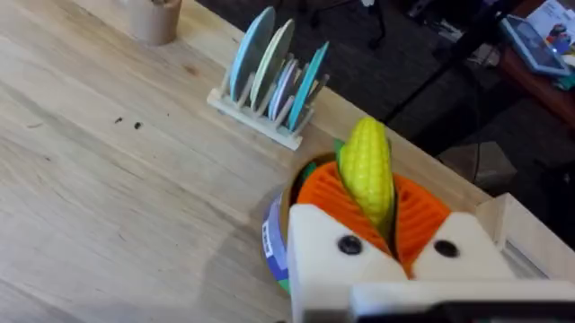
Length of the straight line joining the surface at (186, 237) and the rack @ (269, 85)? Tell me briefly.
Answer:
Estimated: 0.182 meters.
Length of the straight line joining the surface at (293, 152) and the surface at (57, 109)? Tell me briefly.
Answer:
Estimated: 0.259 meters.
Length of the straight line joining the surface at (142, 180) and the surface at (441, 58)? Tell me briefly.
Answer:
Estimated: 2.882 meters.
